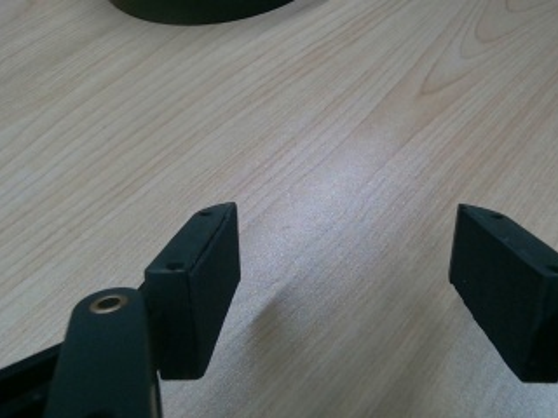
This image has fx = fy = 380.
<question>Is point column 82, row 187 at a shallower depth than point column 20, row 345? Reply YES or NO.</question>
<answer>NO</answer>
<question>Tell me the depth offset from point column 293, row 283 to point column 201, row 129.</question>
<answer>Point column 201, row 129 is farther by 0.041 m.</answer>
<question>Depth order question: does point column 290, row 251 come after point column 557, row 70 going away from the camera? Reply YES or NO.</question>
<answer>NO</answer>
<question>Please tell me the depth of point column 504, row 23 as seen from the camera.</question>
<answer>Looks like 0.173 m.</answer>
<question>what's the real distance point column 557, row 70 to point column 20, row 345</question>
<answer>Looks like 0.226 m.</answer>
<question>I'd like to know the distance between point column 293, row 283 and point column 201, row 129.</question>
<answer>I get 0.079 m.</answer>
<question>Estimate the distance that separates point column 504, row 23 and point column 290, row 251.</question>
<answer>Straight line: 0.155 m.</answer>
